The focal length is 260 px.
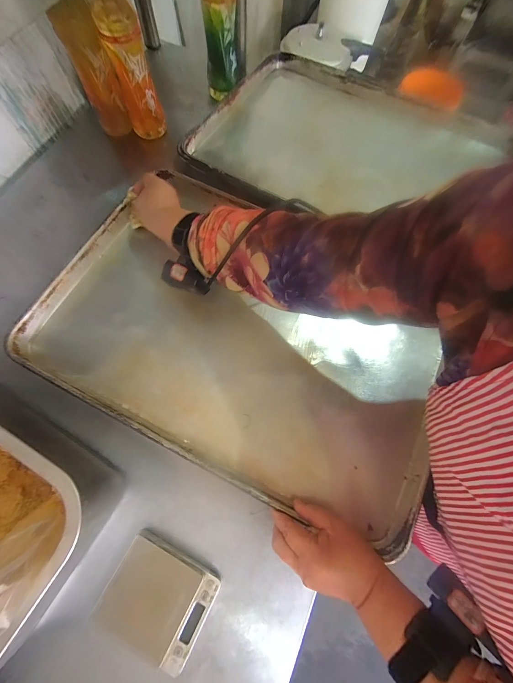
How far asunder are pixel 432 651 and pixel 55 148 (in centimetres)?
99.0

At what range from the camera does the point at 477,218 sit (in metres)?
0.147

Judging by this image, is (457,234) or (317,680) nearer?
(457,234)

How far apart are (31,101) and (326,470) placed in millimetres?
869

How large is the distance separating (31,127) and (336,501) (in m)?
0.892

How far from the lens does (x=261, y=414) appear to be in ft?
1.243

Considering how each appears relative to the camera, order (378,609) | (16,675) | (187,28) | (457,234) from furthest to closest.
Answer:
(187,28), (16,675), (378,609), (457,234)

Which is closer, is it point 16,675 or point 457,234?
point 457,234

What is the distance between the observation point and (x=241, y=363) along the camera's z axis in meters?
0.404

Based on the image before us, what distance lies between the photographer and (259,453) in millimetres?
361

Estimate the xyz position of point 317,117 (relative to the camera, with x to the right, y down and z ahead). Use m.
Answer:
(0.144, -0.523, 0.628)

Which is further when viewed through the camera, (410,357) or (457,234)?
(410,357)

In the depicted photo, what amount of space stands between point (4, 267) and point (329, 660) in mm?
1506

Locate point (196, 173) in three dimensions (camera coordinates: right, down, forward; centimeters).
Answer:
(-12.2, -34.2, 54.7)

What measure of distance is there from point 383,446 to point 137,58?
0.753 meters

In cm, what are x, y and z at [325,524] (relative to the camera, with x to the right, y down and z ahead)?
(7.9, 21.4, 29.5)

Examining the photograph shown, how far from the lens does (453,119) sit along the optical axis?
588 mm

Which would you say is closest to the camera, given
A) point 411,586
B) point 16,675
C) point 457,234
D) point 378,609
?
point 457,234

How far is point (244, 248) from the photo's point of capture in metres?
0.287

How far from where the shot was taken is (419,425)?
37.1 cm

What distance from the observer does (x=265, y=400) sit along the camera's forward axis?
386 mm

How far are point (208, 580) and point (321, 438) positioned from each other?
23.3 centimetres

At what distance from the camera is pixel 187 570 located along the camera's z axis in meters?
0.321
